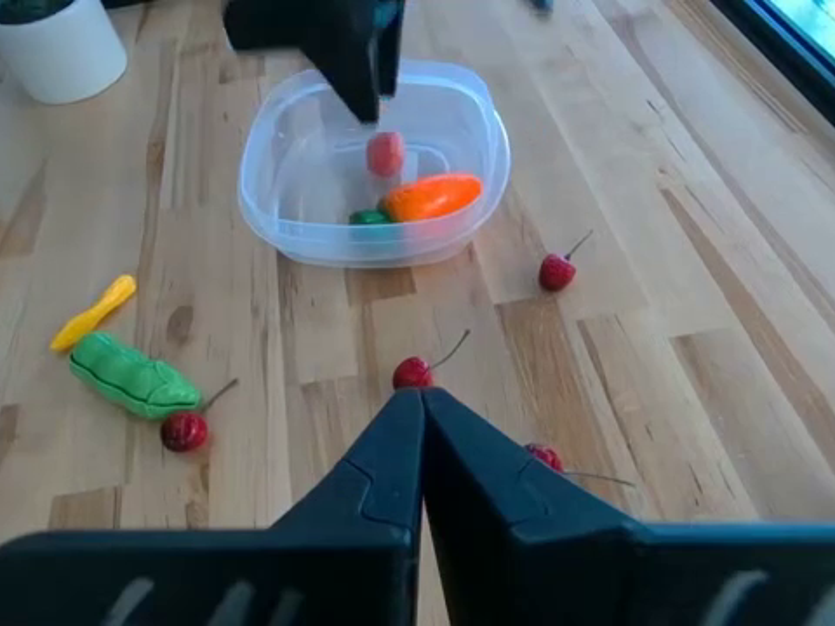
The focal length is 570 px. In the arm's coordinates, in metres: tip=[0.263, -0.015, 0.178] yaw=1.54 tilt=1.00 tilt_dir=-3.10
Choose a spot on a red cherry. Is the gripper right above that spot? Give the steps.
Red cherry: pixel (185, 425)
Going straight down, the gripper lands at: (438, 600)
Error right in the picture ≈ -0.133 m
Error up in the picture ≈ 0.088 m
Picture right, in the arm's axes = (cos(yaw), sin(yaw)) = (cos(1.54), sin(1.54)) = (0.031, 1.000)
Picture up, in the arm's axes = (-sin(yaw), cos(yaw)) = (-1.000, 0.031)
Move = error right × picture right + error up × picture up = -0.133 × (0.031, 1.000) + 0.088 × (-1.000, 0.031) = (-0.092, -0.130) m
Target = tip + move = (0.263, -0.015) + (-0.092, -0.130) = (0.171, -0.145) m
Distance to move = √((-0.092)² + (-0.130)²) = 0.159 m
Lined up (within 0.02 m)? 0.159 ≥ 0.02, so no
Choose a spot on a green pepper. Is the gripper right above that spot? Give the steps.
Green pepper: pixel (131, 379)
Going straight down, the gripper lands at: (438, 600)
Error right in the picture ≈ -0.162 m
Error up in the picture ≈ 0.109 m
Picture right, in the arm's axes = (cos(yaw), sin(yaw)) = (cos(1.54), sin(1.54)) = (0.031, 1.000)
Picture up, in the arm's axes = (-sin(yaw), cos(yaw)) = (-1.000, 0.031)
Move = error right × picture right + error up × picture up = -0.162 × (0.031, 1.000) + 0.109 × (-1.000, 0.031) = (-0.114, -0.159) m
Target = tip + move = (0.263, -0.015) + (-0.114, -0.159) = (0.149, -0.174) m
Distance to move = √((-0.114)² + (-0.159)²) = 0.196 m
Lined up (within 0.02 m)? 0.196 ≥ 0.02, so no
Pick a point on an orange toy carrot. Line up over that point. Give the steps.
Orange toy carrot: pixel (428, 199)
Going straight down, the gripper lands at: (438, 600)
Error right in the picture ≈ 0.010 m
Error up in the picture ≈ 0.221 m
Picture right, in the arm's axes = (cos(yaw), sin(yaw)) = (cos(1.54), sin(1.54)) = (0.031, 1.000)
Picture up, in the arm's axes = (-sin(yaw), cos(yaw)) = (-1.000, 0.031)
Move = error right × picture right + error up × picture up = 0.010 × (0.031, 1.000) + 0.221 × (-1.000, 0.031) = (-0.221, 0.017) m
Target = tip + move = (0.263, -0.015) + (-0.221, 0.017) = (0.042, 0.002) m
Distance to move = √((-0.221)² + 0.017²) = 0.222 m
Lined up to begin with (within 0.02 m)? 0.222 ≥ 0.02, so no
